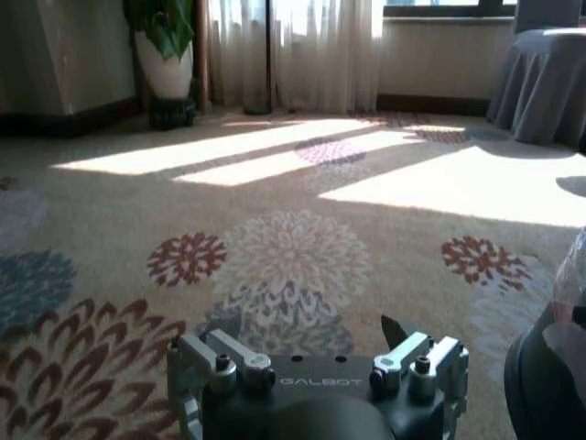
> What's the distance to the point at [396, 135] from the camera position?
1.75 m
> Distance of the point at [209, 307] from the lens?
0.67 m
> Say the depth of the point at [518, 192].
1.14 m
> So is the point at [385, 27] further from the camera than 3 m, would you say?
no
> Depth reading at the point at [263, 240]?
0.88 m
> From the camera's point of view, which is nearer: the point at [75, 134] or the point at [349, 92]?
the point at [75, 134]
